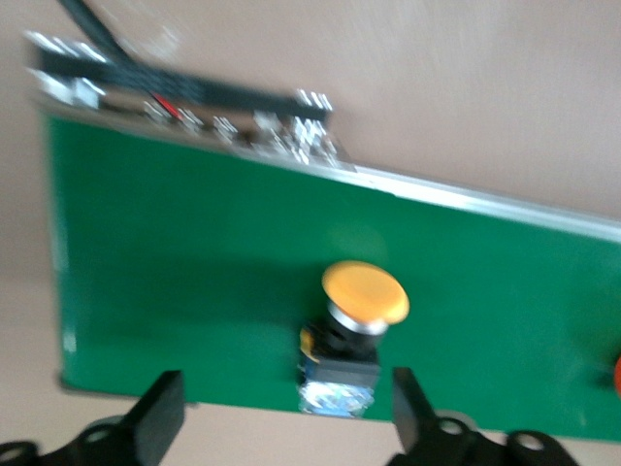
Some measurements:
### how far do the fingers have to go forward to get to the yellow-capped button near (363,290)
2.2 centimeters.

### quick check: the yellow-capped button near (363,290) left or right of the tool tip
Right.

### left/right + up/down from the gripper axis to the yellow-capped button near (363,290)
3.4 centimeters right / 3.4 centimeters up.

